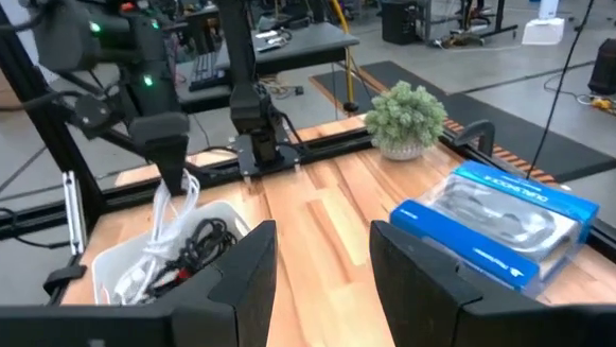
I need to know which is nearer the camera, the surface at 477,22 or the surface at 392,319. The surface at 392,319.
How far away does the surface at 470,53 sit from the point where this was shot? 13.9 ft.
The surface at 401,58 vs the surface at 440,110: how much deeper into the scene is the first? 12.6 ft.
How far is the surface at 469,41 from where the picture was taken? 14.9 ft.
Could you tell me how far apart the surface at 392,319 and the surface at 477,22 really are? 18.4 ft.
Depth of the surface at 594,150 from the viewer? 7.3 ft.
Give an estimate of the distance between the surface at 469,41 and the surface at 401,58. 3.0 ft.
